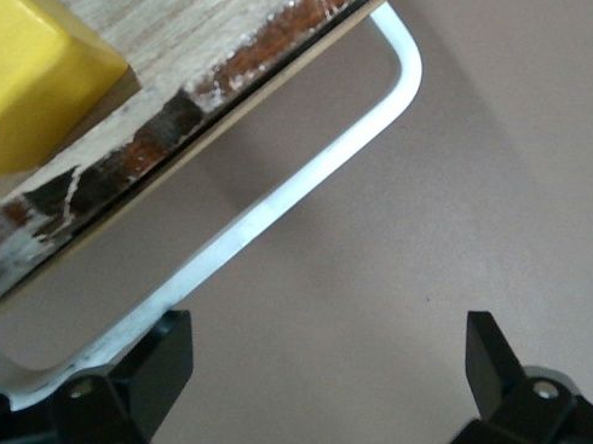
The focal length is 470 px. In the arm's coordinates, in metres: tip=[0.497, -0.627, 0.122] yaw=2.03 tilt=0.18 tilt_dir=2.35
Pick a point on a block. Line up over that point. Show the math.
Block: at (41, 68)
Where the gripper would land: (306, 251)
Gap right in the picture ~ -0.072 m
Gap up in the picture ~ 0.087 m
Picture right, in the arm's axes = (cos(yaw), sin(yaw)) = (cos(2.03), sin(2.03)) = (-0.443, 0.896)
Picture up, in the arm's axes = (-sin(yaw), cos(yaw)) = (-0.896, -0.443)
Move = gap right * picture right + gap up * picture up = -0.072 * (-0.443, 0.896) + 0.087 * (-0.896, -0.443) = (-0.046, -0.103) m
New position = tip + move = (0.497, -0.627) + (-0.046, -0.103) = (0.451, -0.730) m
Length of the move = sqrt((-0.046)**2 + (-0.103)**2) = 0.113 m
Lined up already (within 0.02 m)? 0.113 >= 0.02, so no
